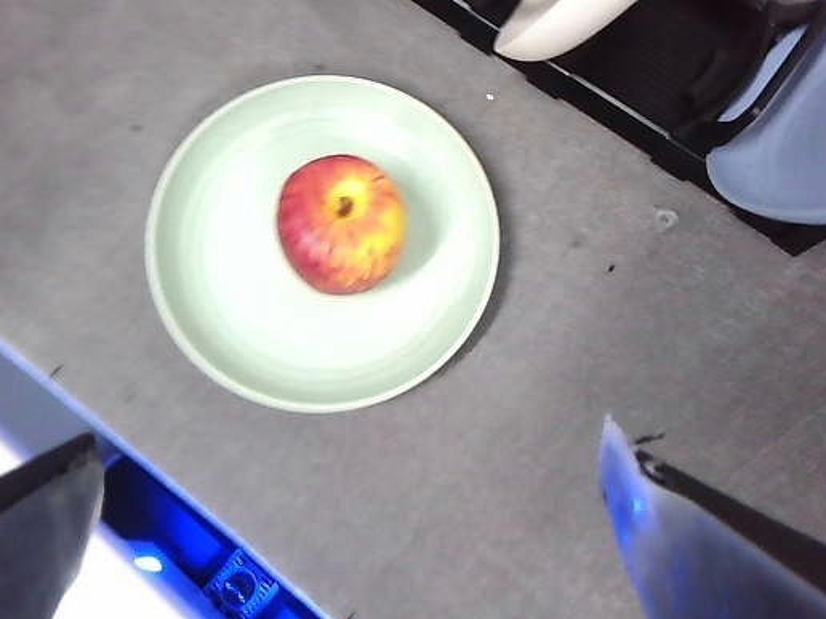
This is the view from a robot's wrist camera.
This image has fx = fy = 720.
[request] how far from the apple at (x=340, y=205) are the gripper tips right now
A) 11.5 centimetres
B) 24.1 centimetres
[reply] B
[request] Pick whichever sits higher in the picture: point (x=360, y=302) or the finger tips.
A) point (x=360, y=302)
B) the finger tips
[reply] A
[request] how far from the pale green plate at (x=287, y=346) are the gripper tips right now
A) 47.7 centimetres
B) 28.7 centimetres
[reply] B
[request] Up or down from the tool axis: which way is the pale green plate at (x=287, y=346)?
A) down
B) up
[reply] A
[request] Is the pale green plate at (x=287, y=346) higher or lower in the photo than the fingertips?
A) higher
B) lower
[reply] A
